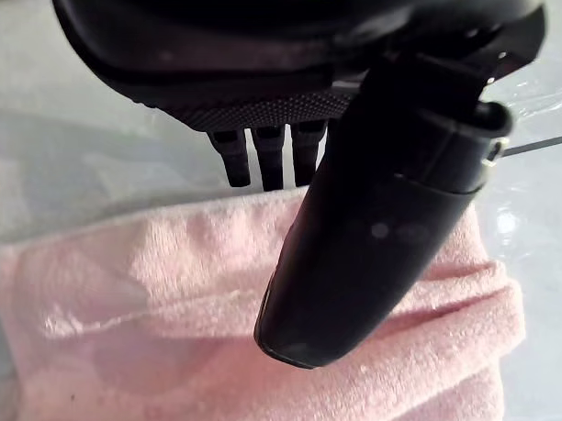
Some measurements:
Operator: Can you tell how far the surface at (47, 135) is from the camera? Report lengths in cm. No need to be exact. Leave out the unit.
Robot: 20
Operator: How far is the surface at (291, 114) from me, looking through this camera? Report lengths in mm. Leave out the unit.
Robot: 72
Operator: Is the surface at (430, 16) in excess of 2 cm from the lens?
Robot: yes
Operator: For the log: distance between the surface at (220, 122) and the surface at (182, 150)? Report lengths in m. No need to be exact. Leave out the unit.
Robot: 0.14
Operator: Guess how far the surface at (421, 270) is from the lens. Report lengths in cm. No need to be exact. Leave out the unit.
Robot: 5
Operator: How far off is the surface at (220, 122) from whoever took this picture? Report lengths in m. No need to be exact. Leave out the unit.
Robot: 0.08
